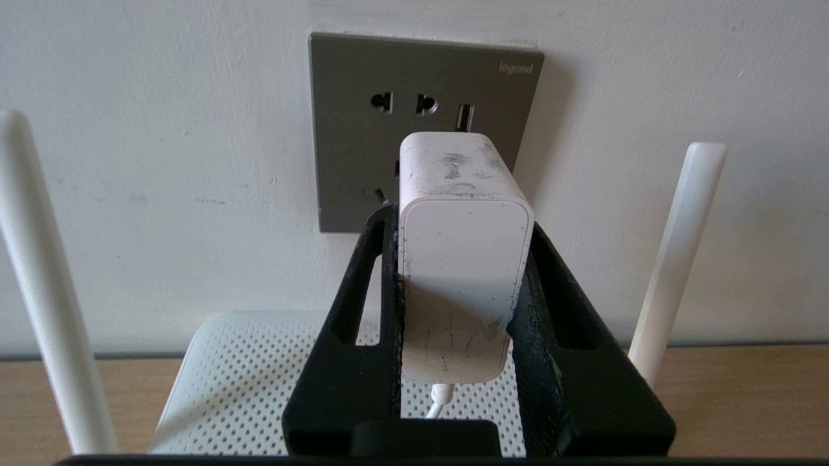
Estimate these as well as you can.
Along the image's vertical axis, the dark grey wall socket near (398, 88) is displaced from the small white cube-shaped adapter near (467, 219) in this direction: up.
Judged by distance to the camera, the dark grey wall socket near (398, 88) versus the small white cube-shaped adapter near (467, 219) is farther.
